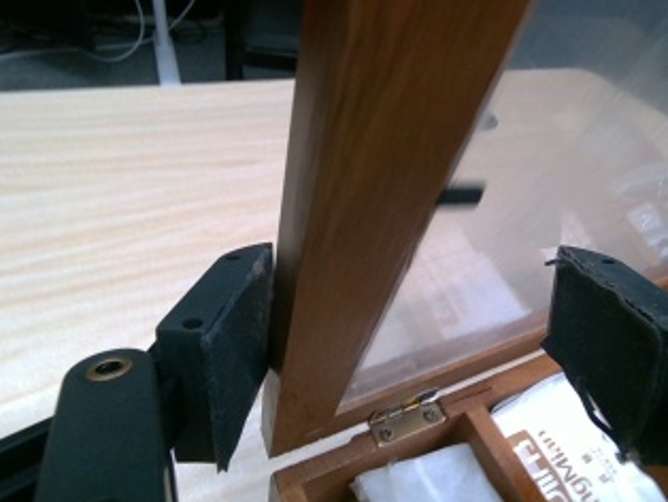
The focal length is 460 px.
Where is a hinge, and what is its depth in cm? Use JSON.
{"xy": [396, 422], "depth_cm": 14.3}
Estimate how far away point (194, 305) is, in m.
0.073
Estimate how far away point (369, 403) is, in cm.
13.5
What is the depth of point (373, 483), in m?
0.133
